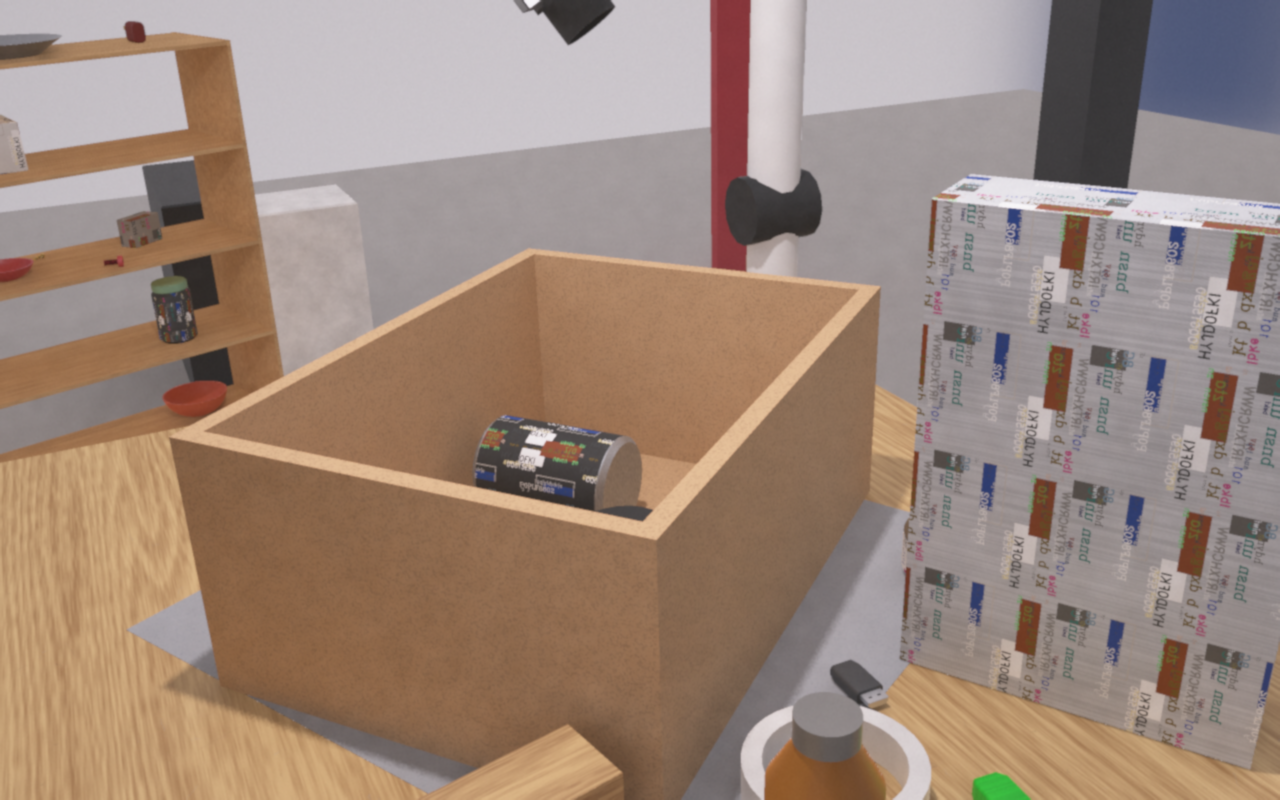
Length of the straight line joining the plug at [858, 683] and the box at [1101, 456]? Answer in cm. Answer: 19.5 cm
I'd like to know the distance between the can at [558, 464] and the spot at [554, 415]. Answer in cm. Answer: 17.9 cm
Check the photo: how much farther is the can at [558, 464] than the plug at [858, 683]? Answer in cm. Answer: 15.6 cm
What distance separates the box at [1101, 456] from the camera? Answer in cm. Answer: 61.7 cm
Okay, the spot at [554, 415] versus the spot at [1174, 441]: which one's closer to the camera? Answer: the spot at [1174, 441]
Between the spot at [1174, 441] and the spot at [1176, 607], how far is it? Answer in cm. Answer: 9.5 cm
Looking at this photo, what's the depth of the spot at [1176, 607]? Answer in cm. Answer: 62.4 cm
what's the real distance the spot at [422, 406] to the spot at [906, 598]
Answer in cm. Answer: 37.0 cm
